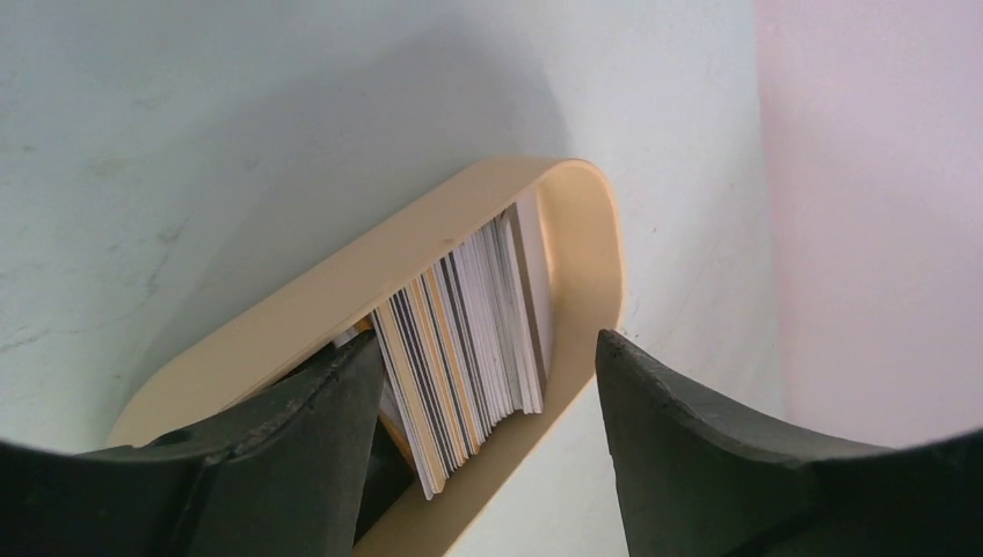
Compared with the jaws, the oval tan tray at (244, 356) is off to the left.
